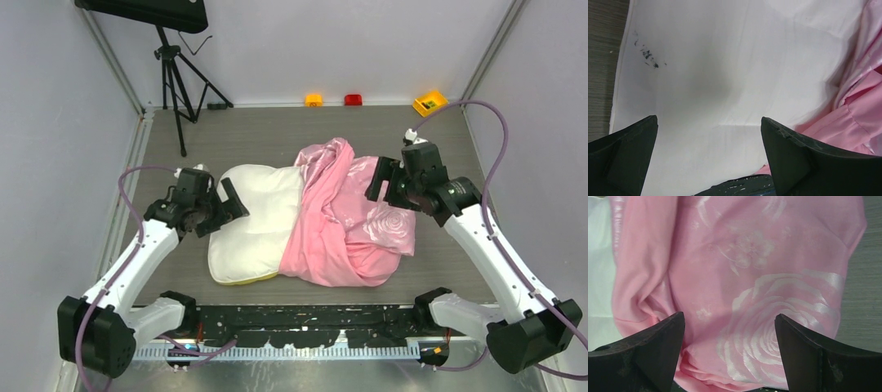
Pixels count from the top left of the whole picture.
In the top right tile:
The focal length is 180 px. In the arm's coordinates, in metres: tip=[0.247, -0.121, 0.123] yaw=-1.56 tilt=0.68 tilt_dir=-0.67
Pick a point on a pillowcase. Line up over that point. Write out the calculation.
Pillowcase: at (861, 111)
Where the gripper would land: (696, 108)
Gap right in the image: about 0.191 m
Gap up in the image: about -0.018 m
Image right, in the arm's axes = (cos(yaw), sin(yaw)) = (cos(-1.56), sin(-1.56)) = (0.011, -1.000)
Image up, in the arm's axes = (-sin(yaw), cos(yaw)) = (1.000, 0.011)
Move = gap right * image right + gap up * image up = 0.191 * (0.011, -1.000) + (-0.018) * (1.000, 0.011) = (-0.016, -0.191) m
Goal = tip + move = (0.247, -0.121) + (-0.016, -0.191) = (0.231, -0.312) m
Distance to move = sqrt((-0.016)^2 + (-0.191)^2) = 0.192 m
Lined up already (within 0.02 m)? 0.192 >= 0.02, so no
